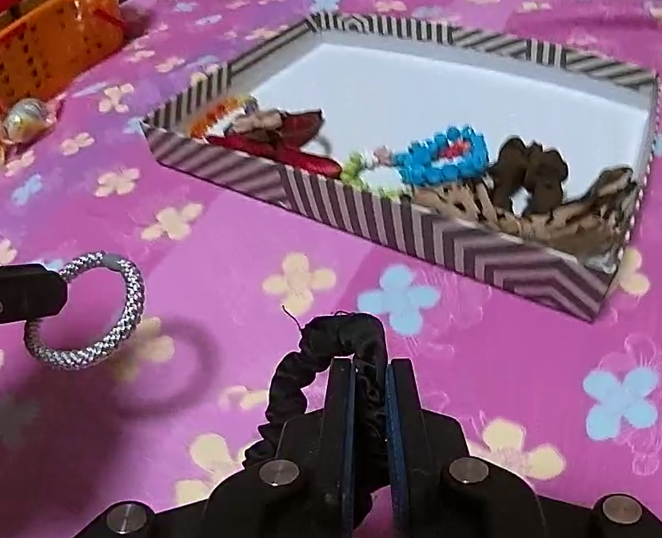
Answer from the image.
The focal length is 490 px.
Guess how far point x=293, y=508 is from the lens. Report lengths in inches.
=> 2.9in
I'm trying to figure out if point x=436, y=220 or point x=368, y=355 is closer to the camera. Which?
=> point x=368, y=355
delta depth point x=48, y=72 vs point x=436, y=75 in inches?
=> 5.9in
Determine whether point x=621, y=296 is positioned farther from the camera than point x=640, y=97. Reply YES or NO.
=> NO
